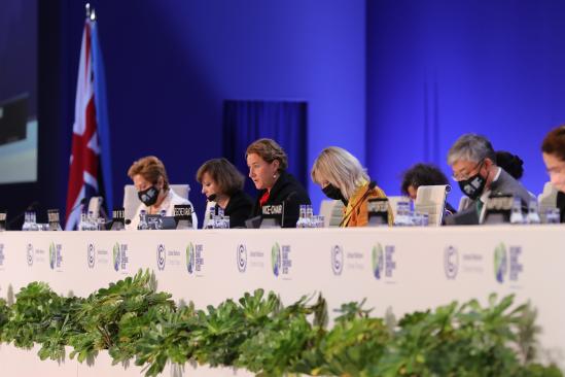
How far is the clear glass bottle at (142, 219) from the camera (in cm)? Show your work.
Edge pixels: (142, 209), (142, 230)
Real size: about 9.2 cm
Size in pixels = 230 - 209 = 21 px
Focal length: about 2190 px
Depth = focal length * real size / size in pixels = 2190 * 9.2 / 21 = 959.4 cm
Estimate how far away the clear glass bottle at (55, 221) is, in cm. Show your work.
Edge pixels: (52, 208), (55, 230)
Real size: about 11.2 cm
Size in pixels = sqrt((55 - 52)^2 + (230 - 208)^2) = 22 px
Depth = focal length * real size / size in pixels = 2190 * 11.2 / 22 = 1114.9 cm
